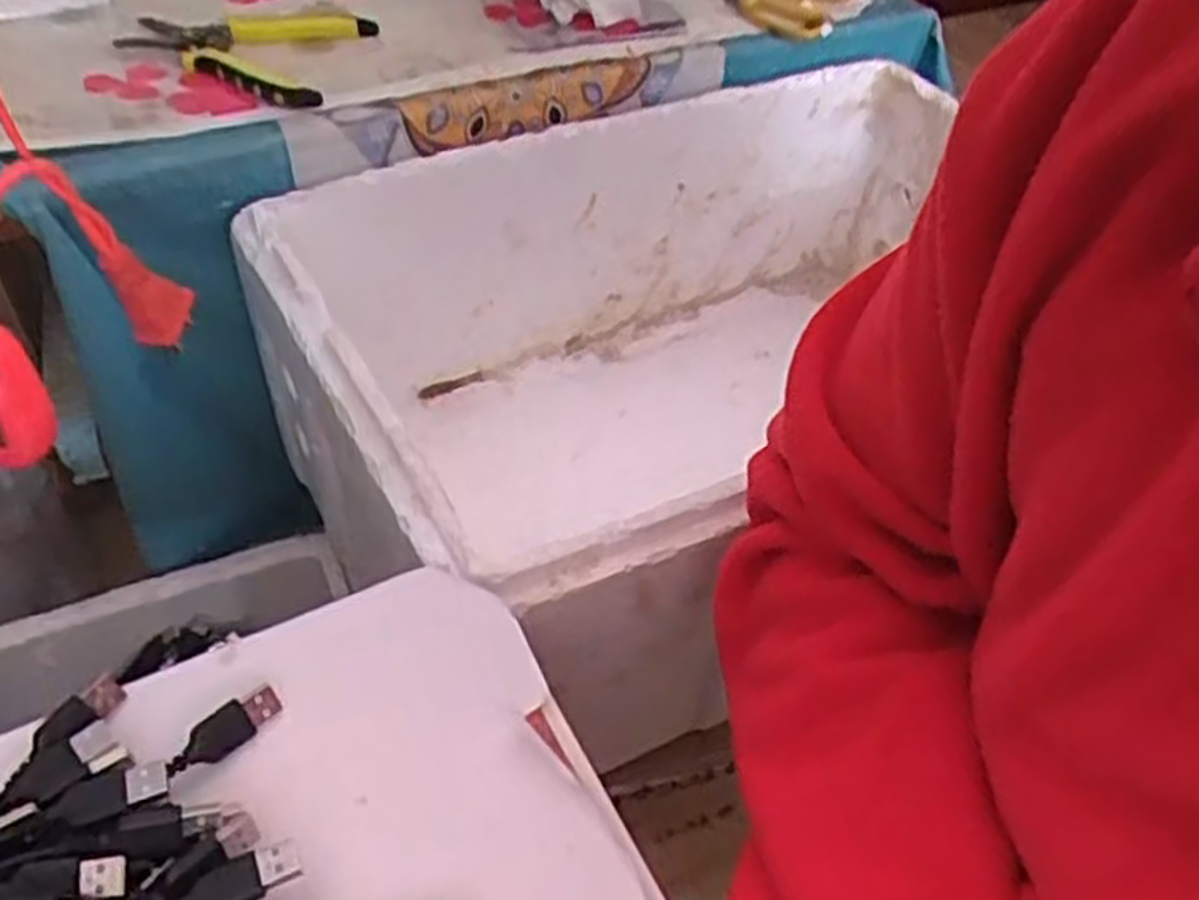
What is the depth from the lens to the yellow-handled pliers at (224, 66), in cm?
71.4
